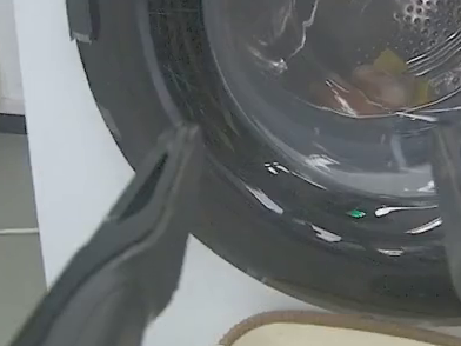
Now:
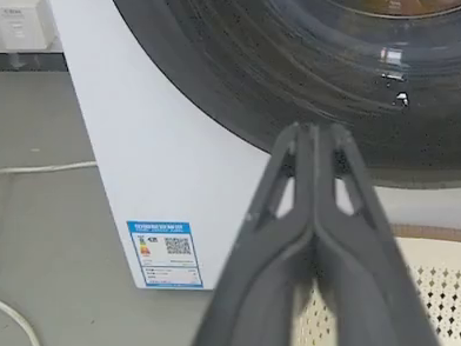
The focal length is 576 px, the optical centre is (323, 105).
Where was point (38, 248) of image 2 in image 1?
out of view
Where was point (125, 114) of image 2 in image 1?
[76, 183]
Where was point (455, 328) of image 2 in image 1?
out of view
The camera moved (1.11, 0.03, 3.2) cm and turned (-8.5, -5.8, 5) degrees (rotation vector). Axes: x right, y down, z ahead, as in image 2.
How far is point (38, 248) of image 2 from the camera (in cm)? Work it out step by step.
In image 1: out of view, so can't triangulate
Estimated depth ~ 78.1 cm
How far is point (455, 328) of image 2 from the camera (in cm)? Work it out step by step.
In image 1: out of view, so can't triangulate
Estimated depth ~ 63.3 cm
